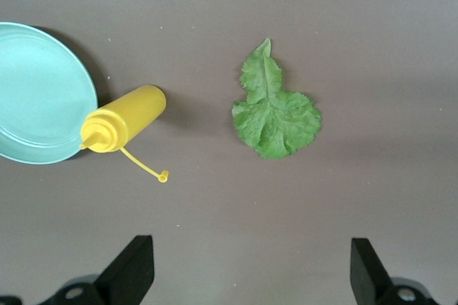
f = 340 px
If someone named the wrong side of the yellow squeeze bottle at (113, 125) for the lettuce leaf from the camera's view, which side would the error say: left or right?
left
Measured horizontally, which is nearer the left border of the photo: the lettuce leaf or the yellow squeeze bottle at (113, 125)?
the yellow squeeze bottle
